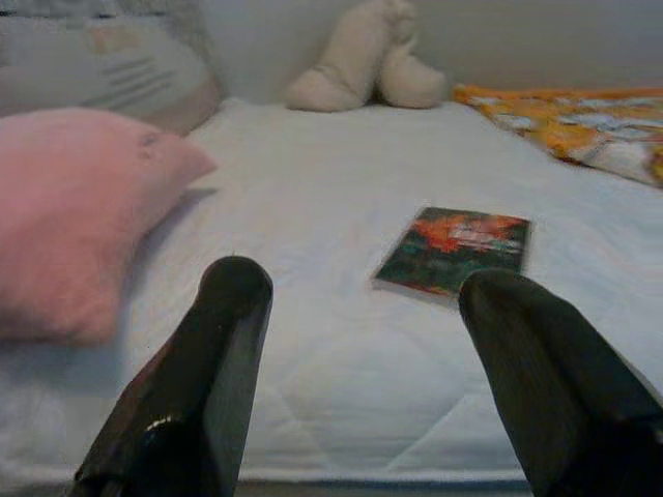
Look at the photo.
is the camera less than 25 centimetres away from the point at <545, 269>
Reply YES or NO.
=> NO.
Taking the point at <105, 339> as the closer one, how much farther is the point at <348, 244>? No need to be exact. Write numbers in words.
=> Nineteen centimetres.
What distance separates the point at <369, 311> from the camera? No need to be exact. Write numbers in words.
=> Forty-one centimetres.
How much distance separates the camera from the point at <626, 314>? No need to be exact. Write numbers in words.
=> Forty centimetres.
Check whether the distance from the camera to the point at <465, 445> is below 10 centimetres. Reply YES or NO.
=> NO.
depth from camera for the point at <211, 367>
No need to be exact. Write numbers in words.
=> Six centimetres.
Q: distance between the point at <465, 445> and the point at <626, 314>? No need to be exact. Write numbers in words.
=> Twenty-one centimetres.
